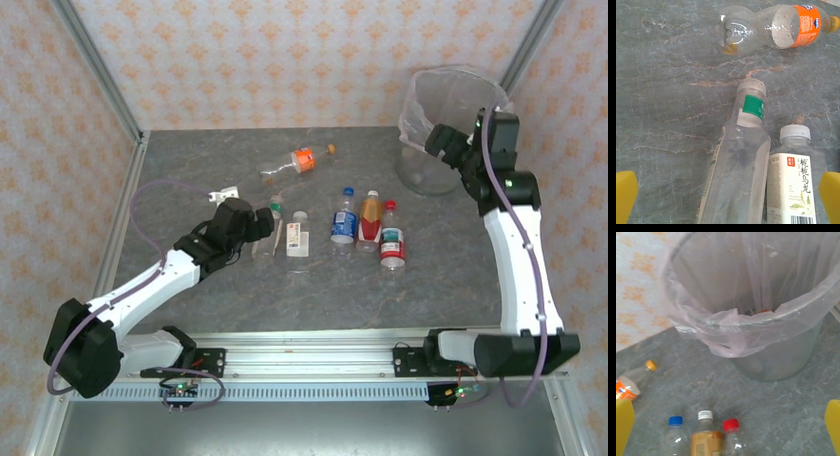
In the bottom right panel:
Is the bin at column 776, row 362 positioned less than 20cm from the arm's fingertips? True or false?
false
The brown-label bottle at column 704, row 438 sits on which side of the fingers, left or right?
left
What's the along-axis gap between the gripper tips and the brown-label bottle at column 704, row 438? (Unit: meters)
0.171m
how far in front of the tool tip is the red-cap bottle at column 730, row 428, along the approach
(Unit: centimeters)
19.0cm
